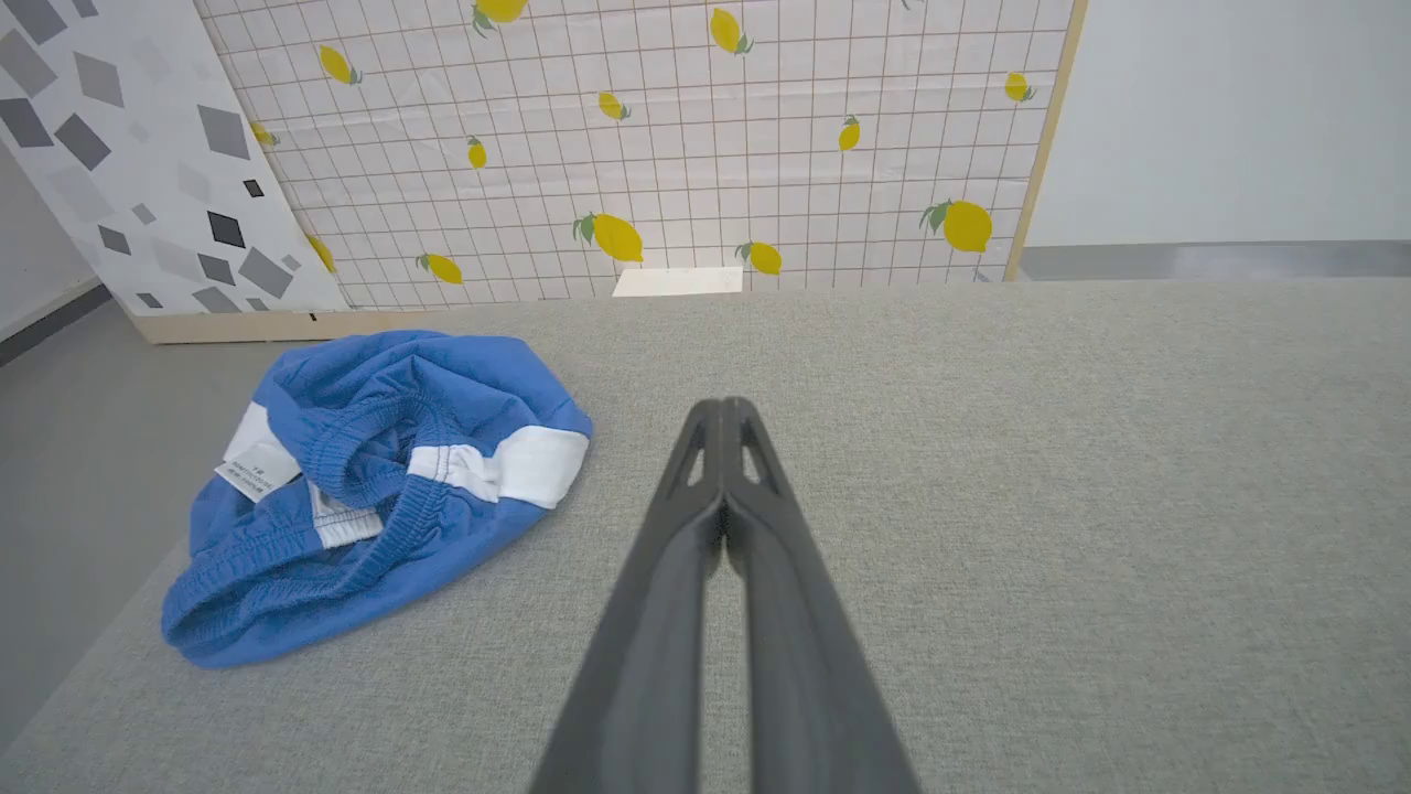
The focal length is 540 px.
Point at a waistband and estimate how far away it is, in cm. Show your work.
Position in the image: (365, 441)
Opposite edges: (188, 554), (556, 377)
Span in pixels = √((556 - 188)² + (554 - 377)²) = 408 px
Actual span ≈ 18.8 cm
Depth = focal length · actual span / span in pixels = 540 · 18.8 / 408 = 24.9 cm
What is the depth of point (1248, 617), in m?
0.196
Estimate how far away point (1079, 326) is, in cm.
36.2
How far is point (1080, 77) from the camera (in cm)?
86.7
